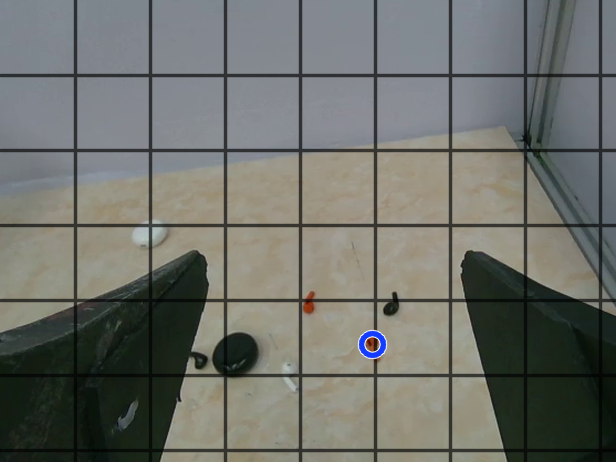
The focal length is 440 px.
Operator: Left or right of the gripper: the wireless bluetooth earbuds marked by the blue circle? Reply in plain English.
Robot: The wireless bluetooth earbuds marked by the blue circle? right.
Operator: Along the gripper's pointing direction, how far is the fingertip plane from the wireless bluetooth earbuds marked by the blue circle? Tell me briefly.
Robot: 3.8in in the pointing direction.
